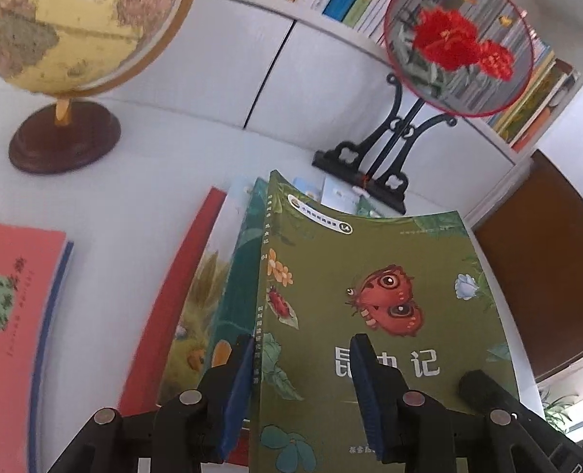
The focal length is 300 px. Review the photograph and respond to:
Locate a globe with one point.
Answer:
(79,27)

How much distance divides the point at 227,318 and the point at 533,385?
47.8 centimetres

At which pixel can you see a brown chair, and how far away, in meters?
(556, 262), 0.358 meters

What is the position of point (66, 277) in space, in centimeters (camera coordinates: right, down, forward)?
(-16.0, 2.5, 16.4)

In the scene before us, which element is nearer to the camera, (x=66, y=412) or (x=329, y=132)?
(x=66, y=412)

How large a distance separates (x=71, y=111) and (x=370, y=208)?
364 mm

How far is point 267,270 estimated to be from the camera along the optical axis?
147mm

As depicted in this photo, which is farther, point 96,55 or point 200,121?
point 200,121

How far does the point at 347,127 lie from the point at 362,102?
46 mm

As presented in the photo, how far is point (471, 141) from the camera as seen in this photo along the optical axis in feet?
1.384

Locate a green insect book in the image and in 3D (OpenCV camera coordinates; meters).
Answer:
[378,330], at (0.051, 0.055, 0.162)

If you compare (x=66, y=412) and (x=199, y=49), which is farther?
(x=199, y=49)

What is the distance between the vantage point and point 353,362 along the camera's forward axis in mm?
104

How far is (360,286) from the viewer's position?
0.178 m

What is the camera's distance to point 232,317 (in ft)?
0.606

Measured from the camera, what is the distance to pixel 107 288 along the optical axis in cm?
17.6

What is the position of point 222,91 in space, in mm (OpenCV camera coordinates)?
(-91, -194, 352)

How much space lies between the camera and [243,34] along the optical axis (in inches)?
11.72

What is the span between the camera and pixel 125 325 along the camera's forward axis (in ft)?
0.545

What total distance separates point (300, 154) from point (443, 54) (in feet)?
0.797

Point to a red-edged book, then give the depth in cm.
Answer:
[180,301], 18.6 cm

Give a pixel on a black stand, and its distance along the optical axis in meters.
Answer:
(384, 151), 0.378 meters
